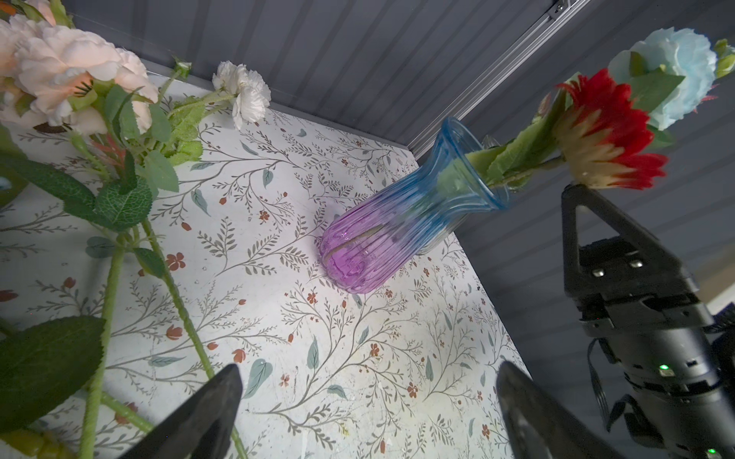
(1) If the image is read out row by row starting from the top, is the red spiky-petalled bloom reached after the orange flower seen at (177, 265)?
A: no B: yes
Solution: A
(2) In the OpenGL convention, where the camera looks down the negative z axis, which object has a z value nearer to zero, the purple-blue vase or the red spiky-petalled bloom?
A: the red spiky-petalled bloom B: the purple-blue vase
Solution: A
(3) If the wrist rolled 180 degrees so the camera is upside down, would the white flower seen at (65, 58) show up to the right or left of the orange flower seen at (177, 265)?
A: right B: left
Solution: A
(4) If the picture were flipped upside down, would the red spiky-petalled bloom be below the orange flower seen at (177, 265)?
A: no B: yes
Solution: B
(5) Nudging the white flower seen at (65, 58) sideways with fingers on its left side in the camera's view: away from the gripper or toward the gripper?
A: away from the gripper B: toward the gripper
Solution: B
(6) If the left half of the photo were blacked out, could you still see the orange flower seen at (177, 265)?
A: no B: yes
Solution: A
